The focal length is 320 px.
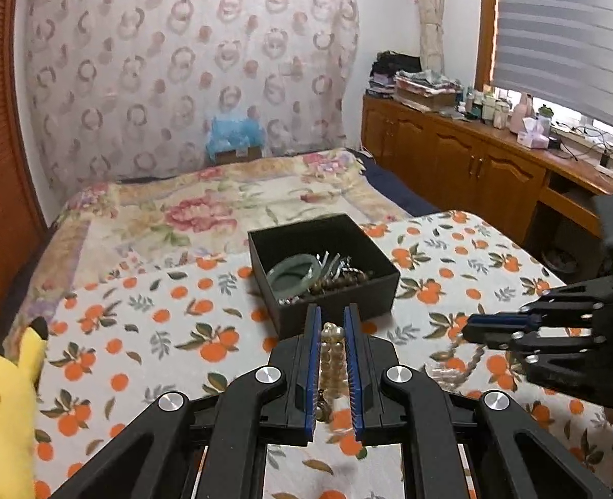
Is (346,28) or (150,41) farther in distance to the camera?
(346,28)

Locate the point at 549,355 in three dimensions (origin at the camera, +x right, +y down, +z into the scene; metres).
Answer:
(0.151, 0.070, 0.147)

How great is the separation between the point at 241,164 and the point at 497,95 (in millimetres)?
1649

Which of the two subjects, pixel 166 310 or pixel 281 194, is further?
pixel 281 194

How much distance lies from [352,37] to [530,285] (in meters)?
2.156

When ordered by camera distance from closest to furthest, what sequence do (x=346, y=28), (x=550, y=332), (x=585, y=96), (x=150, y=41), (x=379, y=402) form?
(x=379, y=402) < (x=550, y=332) < (x=585, y=96) < (x=150, y=41) < (x=346, y=28)

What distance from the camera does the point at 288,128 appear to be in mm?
2099

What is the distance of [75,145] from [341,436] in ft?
7.331

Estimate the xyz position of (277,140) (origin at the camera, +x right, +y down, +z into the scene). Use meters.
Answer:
(-0.210, -0.759, 2.124)

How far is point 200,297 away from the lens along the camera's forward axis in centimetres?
35.4

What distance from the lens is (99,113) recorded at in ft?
5.110

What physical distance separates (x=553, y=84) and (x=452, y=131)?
71.6 cm

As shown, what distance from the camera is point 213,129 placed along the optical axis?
1.943 m

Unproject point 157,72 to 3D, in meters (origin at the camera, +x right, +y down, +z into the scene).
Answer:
(-0.958, -1.081, 1.590)

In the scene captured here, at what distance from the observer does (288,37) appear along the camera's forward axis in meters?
1.750

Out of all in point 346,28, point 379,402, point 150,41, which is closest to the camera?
point 379,402

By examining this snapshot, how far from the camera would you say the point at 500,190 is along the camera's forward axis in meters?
1.281

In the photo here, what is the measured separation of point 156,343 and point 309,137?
6.825 ft

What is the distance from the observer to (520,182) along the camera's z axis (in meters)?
1.160

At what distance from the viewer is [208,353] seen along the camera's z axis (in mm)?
292

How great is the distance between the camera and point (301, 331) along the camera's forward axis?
11.81 inches

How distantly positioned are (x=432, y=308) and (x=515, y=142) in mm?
1350
